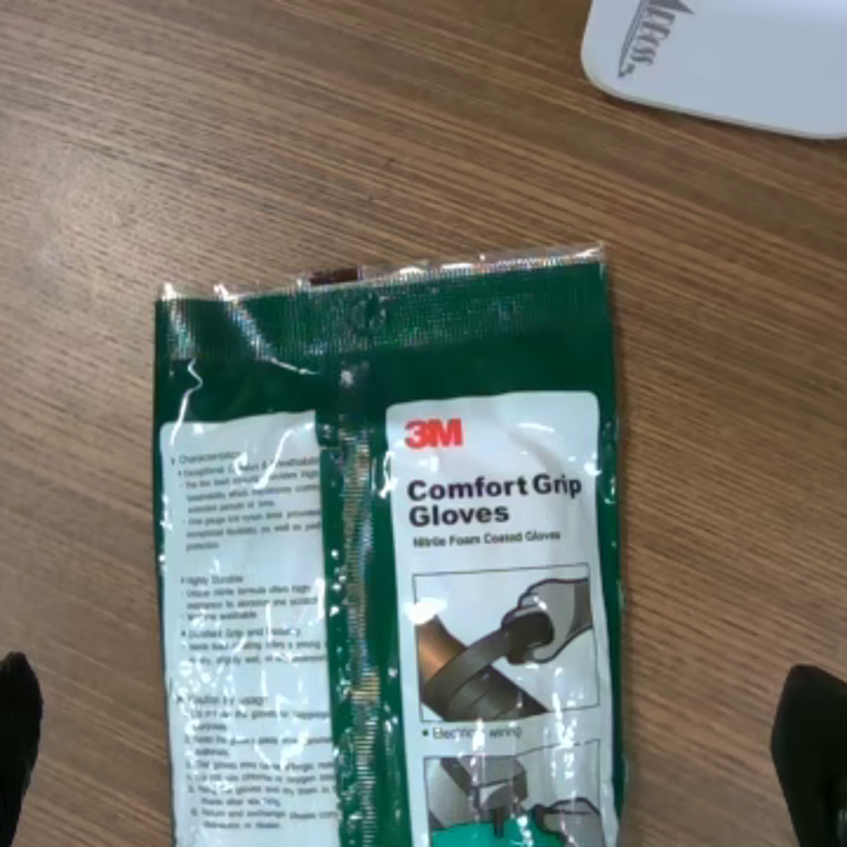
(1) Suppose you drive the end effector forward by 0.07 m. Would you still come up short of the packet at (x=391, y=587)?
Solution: yes
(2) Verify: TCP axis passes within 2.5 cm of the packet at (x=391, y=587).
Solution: no
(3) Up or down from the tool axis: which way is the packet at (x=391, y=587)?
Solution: down
